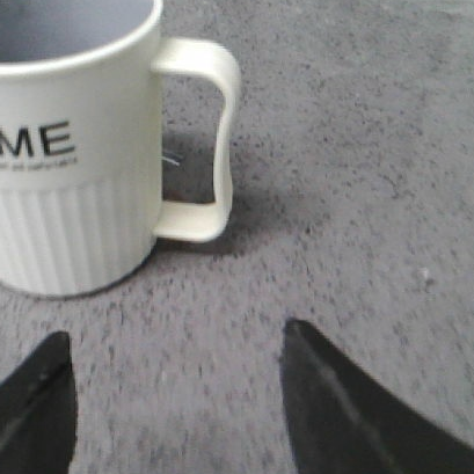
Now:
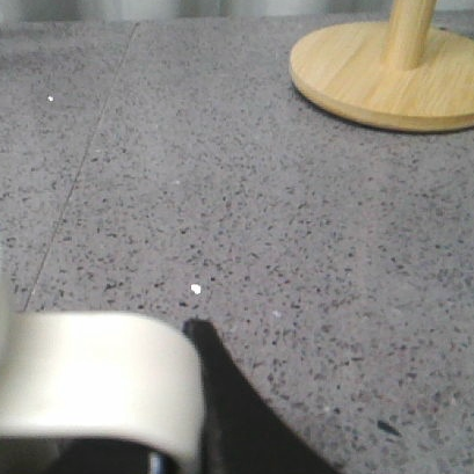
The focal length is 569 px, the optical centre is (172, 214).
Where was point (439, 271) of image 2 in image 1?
out of view
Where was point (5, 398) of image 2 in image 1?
moved
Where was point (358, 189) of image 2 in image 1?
out of view
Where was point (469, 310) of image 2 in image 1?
out of view
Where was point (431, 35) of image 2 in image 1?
out of view
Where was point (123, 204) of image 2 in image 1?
out of view
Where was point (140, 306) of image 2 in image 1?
out of view
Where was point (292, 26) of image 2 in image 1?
out of view
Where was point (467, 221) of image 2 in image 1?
hidden
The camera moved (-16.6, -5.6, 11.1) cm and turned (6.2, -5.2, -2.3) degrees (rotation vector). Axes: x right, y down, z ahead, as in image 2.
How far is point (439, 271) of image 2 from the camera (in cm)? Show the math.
Same point in image 1: out of view, so can't triangulate
Estimated depth: about 21.9 cm
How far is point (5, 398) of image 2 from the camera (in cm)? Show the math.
Same point in image 1: it moved, so can't triangulate
Estimated depth: about 7.5 cm
